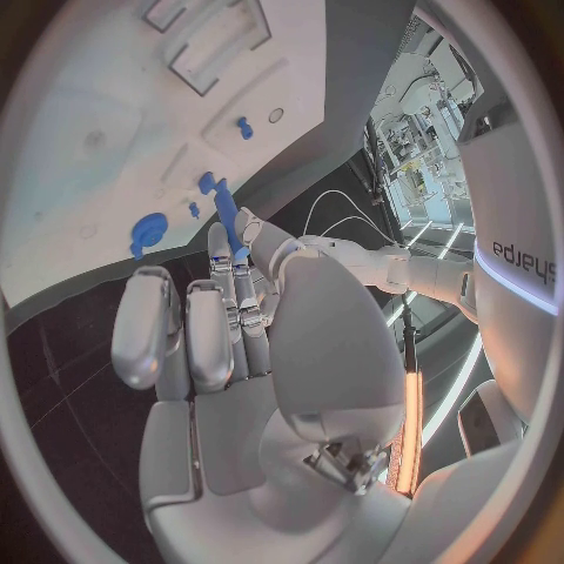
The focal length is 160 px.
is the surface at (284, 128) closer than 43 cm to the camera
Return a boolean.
True
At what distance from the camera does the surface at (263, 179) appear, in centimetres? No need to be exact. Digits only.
34
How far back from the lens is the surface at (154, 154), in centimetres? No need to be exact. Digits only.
12
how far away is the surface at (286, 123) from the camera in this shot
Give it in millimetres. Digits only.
196
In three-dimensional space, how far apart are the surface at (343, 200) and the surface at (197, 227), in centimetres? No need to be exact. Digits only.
60
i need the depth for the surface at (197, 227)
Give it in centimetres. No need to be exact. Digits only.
34
